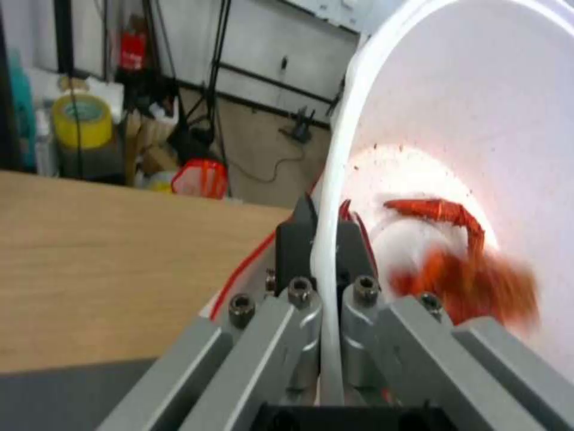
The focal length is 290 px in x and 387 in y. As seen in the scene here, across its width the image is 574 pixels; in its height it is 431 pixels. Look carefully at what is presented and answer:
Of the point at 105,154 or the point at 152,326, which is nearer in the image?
the point at 152,326

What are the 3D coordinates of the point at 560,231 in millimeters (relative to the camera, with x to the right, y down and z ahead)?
(190, 8, 198)

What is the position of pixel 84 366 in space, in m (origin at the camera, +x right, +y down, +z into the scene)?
(-0.235, 0.130, 0.332)

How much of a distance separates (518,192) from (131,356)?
418 mm

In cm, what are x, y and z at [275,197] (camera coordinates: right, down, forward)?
(-8.1, -10.9, 220.7)

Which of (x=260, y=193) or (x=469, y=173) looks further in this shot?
(x=260, y=193)

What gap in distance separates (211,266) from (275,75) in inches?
99.02

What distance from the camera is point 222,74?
259.6 cm

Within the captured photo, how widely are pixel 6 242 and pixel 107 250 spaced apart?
0.117 metres

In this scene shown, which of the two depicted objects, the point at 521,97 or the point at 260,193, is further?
the point at 260,193

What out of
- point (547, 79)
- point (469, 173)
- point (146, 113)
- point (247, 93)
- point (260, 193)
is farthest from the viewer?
point (247, 93)

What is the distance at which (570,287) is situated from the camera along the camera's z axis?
0.194m

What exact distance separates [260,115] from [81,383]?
2.788m

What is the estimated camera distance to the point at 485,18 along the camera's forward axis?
16.1 cm

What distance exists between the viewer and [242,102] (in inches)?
110.67

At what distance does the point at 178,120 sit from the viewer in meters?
1.942

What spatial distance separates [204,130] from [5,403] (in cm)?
199.5

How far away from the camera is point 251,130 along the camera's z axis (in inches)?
105.91

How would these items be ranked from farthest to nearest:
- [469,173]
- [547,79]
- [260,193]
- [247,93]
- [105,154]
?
[247,93] → [260,193] → [105,154] → [469,173] → [547,79]

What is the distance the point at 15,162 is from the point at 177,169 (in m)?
1.093

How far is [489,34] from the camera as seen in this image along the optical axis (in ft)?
0.552

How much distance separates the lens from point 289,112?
9.993 feet

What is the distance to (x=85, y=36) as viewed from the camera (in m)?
1.313
